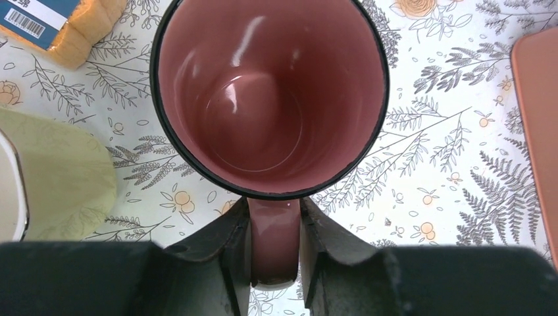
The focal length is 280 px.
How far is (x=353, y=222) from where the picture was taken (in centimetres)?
23.0

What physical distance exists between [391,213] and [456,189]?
65mm

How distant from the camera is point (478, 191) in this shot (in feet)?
0.818

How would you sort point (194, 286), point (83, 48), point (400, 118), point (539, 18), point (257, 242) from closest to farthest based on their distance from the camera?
point (194, 286)
point (257, 242)
point (83, 48)
point (400, 118)
point (539, 18)

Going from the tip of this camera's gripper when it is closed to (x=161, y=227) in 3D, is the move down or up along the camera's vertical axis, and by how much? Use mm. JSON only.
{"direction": "down", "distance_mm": 30}

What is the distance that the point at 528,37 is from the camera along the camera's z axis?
0.246m

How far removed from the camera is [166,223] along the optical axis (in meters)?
0.206

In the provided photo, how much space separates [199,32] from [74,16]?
0.113m

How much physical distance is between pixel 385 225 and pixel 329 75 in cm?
15.5

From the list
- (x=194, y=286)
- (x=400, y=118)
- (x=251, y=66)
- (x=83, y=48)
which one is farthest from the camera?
(x=400, y=118)

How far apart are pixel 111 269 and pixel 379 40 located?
0.355ft

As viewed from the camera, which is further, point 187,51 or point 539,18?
point 539,18

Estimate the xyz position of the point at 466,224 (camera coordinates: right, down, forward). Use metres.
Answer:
(0.164, 0.056, 0.247)

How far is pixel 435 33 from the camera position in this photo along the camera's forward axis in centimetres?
24.3

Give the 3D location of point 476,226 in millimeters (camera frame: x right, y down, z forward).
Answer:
(174, 58, 249)

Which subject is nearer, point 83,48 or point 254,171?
point 254,171

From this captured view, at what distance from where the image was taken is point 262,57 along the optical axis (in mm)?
140

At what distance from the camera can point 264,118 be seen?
0.511ft

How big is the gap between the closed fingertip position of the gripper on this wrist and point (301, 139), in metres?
0.034

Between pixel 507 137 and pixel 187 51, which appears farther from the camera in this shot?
pixel 507 137

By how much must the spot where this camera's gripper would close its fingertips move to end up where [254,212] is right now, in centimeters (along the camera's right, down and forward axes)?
(-0.8, 0.1, -4.3)

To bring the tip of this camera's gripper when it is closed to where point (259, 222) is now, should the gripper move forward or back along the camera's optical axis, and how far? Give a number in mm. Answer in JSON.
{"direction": "back", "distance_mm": 43}

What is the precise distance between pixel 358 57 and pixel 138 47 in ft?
0.548

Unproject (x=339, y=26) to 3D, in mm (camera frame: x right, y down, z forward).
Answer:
(24, -54, 112)

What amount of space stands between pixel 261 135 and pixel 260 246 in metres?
0.067

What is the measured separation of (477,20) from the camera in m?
0.250

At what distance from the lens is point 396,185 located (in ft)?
0.775
